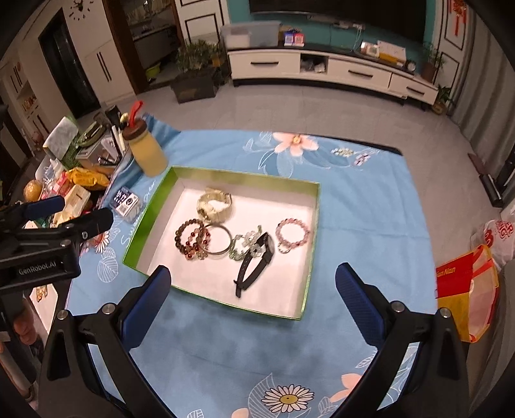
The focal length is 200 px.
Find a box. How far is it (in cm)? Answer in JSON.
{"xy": [263, 201], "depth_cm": 37.7}
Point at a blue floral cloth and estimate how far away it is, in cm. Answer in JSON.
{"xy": [211, 359], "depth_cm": 23.7}
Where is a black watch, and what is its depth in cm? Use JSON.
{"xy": [265, 240], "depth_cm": 30.6}
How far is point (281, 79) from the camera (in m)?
1.498
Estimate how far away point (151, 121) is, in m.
0.434
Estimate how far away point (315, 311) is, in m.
0.267
